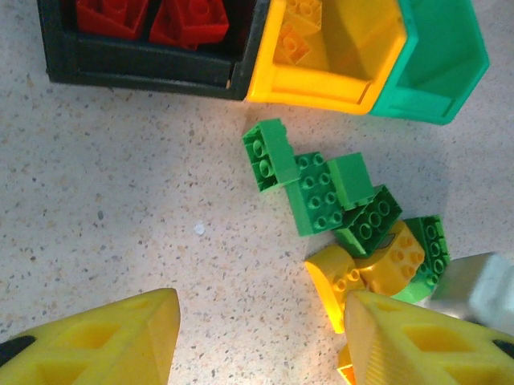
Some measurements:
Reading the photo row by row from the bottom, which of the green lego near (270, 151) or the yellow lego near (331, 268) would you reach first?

The yellow lego.

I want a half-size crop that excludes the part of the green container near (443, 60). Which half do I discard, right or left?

Right.

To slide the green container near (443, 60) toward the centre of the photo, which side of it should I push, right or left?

Right.

